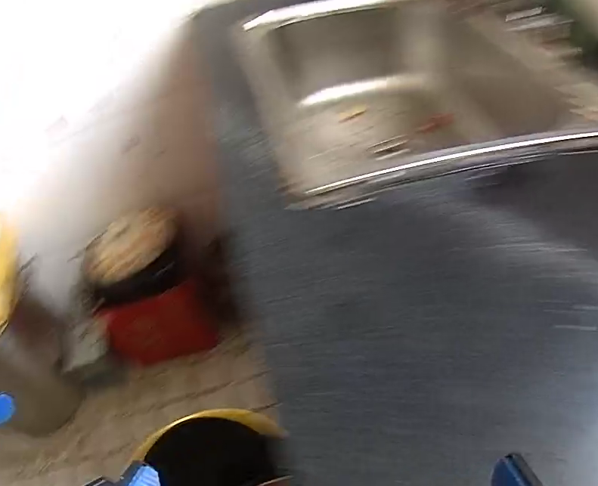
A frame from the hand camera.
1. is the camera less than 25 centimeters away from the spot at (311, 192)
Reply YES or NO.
NO
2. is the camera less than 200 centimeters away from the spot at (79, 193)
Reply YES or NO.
YES
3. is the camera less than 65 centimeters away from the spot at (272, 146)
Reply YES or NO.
YES
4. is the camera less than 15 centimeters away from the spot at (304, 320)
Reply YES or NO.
NO
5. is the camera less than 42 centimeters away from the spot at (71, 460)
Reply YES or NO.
NO
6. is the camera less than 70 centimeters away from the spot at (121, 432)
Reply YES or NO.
NO
